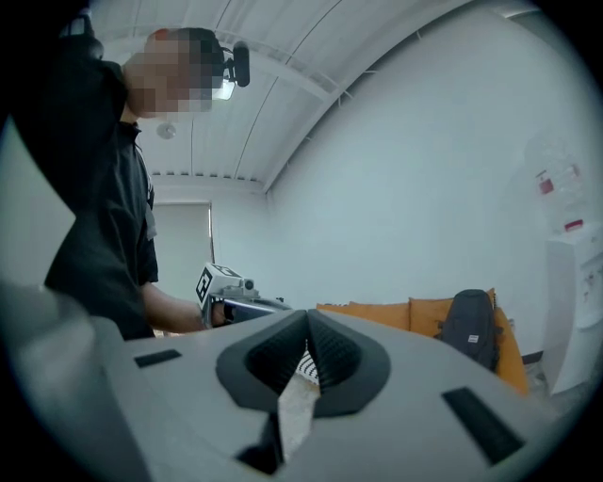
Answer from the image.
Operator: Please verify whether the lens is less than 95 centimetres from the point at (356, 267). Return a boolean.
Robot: false
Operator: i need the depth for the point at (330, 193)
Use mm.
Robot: Somewhere near 1406 millimetres.
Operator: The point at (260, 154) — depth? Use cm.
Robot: The depth is 185.6 centimetres.
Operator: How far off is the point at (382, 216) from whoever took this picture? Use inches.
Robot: The point at (382, 216) sits about 39.6 inches away.
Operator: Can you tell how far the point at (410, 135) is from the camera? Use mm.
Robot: Somewhere near 746 millimetres.
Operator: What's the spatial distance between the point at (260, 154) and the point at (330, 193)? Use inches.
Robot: That's roughly 49.9 inches.
